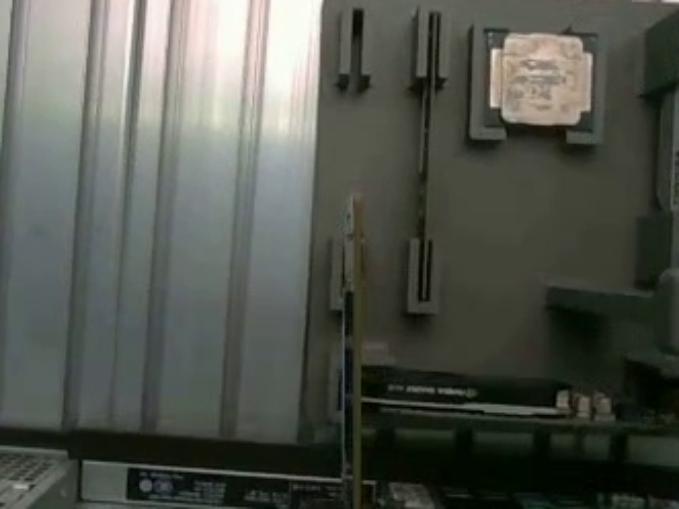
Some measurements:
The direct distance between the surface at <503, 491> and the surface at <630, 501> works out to 5.9 cm.
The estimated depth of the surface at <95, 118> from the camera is 40.3 cm.
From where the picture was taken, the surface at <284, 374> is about 40.1 cm away.
